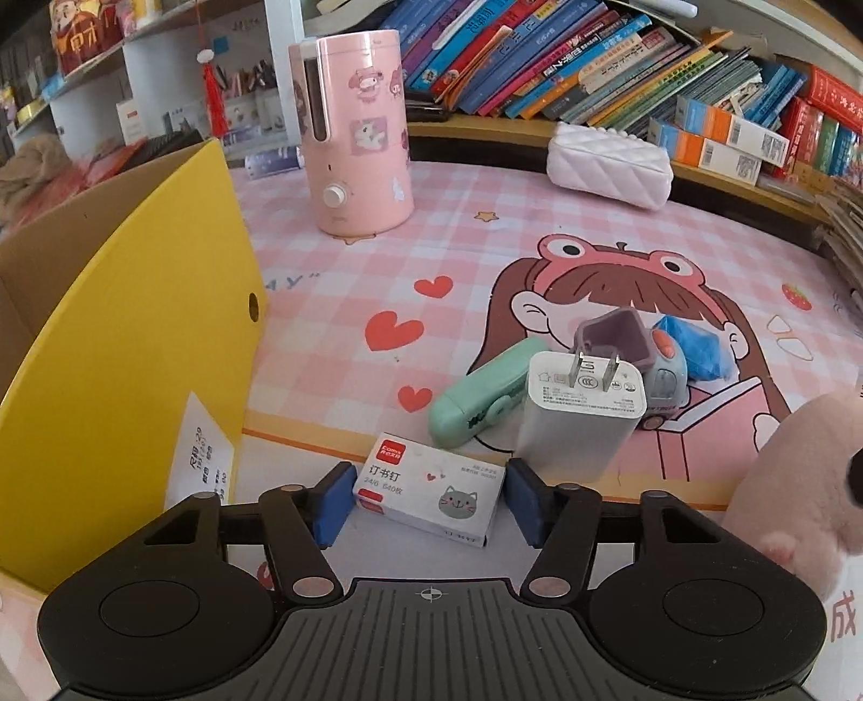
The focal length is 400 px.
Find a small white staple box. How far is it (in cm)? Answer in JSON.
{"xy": [432, 490], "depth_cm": 14.6}
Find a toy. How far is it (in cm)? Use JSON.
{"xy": [490, 392], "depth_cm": 16.7}
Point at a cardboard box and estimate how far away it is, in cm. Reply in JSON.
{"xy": [696, 117], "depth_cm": 30.7}
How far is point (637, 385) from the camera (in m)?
0.132
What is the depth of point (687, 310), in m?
0.235
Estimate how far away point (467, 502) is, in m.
0.142
